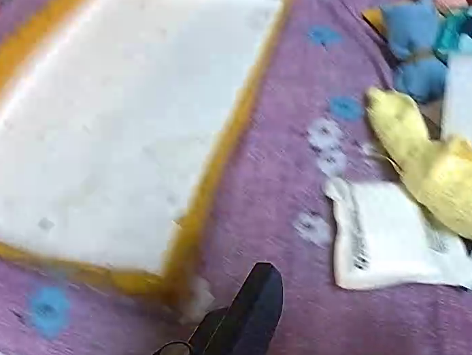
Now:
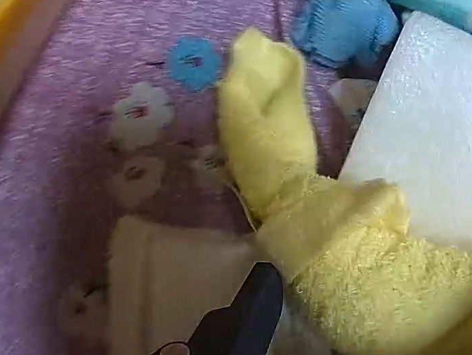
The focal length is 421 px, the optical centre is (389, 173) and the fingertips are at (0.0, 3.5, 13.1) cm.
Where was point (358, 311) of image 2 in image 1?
[452, 203]
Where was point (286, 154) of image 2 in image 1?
[412, 134]
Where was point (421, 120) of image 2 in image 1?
out of view
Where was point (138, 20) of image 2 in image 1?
[306, 89]
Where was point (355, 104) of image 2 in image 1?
[438, 117]
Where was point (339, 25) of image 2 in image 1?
[419, 76]
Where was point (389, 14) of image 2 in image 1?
[443, 66]
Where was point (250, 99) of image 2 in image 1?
[388, 112]
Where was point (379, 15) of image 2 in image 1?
[438, 67]
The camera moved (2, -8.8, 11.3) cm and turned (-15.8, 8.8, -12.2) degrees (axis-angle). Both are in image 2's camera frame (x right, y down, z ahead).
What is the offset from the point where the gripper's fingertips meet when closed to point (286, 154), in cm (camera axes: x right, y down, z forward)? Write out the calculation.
Match in image 1: (412, 134)
Lens distortion: small
With the camera's turn undone = (412, 134) rotated by (15.8, -8.8, 12.2) degrees = (368, 10)
Disparity in y = 10 - 154 = -144 px
Pixels from centre = 10 - 173 = -163 px
Depth = (focal length × move down - pixels from centre × move ahead) / disparity = (421 × (-8.8) - (-163) × 11.3) / (-144) = (-3704.8 - (-1841.9)) / (-144) = -1862.9 / (-144) = 12.9 cm
Right of the camera = (x - centre x) × depth / focal length = (286 - 389) × 12.9 / 421 = -3.2 cm
Down from the camera = (y - centre y) × depth / focal length = (154 - 173) × 12.9 / 421 = -0.6 cm
From the fingertips = (right, down, depth) - fingertips = (-3.2, -0.6, 12.9) - (0.0, 3.5, 13.1) = (-3.2, -4.1, -0.2) cm
Between the fingers? no
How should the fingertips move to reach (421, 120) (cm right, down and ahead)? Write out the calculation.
Match in image 1: out of view, so can't triangulate
Estimated depth ≈ 14.1 cm
Right of the camera = (x - centre x) × depth / focal length = (421 - 389) × 14.1 / 421 = 1.1 cm
Down from the camera = (y - centre y) × depth / focal length = (120 - 173) × 14.1 / 421 = -1.8 cm
From the fingertips = (right, down, depth) - fingertips = (1.1, -1.8, 14.1) - (0.0, 3.5, 13.1) = (1.1, -5.3, 1.0) cm
Between the fingers? no
